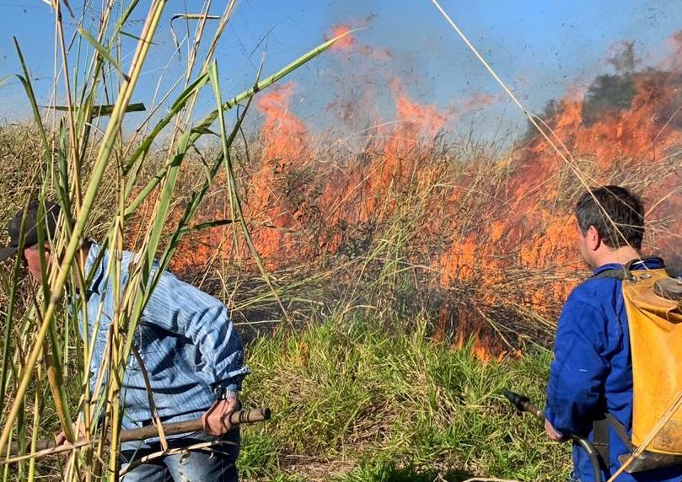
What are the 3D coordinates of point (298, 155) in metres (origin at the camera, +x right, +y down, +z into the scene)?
(-0.37, -0.75, 6.40)

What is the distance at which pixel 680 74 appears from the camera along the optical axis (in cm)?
1010

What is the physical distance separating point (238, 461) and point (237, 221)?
11.8 ft

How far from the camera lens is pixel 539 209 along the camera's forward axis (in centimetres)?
601

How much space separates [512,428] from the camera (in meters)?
4.50

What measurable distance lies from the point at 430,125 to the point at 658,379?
16.9 ft

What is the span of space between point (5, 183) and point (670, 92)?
336 inches

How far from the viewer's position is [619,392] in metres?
2.24

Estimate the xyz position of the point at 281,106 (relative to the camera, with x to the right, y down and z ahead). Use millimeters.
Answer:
(-546, -1246, 6796)

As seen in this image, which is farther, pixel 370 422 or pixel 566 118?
pixel 566 118

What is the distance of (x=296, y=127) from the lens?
6766mm

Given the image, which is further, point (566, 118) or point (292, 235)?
point (566, 118)

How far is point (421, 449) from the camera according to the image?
4.33 meters

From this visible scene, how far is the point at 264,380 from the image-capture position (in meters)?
5.03

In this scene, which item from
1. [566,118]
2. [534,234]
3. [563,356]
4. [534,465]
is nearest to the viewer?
[563,356]

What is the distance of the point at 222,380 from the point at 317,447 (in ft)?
7.52

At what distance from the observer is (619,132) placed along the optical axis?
27.4 feet

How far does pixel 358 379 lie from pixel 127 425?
2.47 metres

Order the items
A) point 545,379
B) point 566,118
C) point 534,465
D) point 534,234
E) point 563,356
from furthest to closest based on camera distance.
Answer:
1. point 566,118
2. point 534,234
3. point 545,379
4. point 534,465
5. point 563,356

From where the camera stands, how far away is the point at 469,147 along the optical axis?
21.8 ft

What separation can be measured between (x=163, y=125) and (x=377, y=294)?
4668mm

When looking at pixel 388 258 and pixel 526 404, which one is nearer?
pixel 526 404

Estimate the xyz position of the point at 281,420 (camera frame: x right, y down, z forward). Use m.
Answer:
(-0.38, 1.15, 4.66)
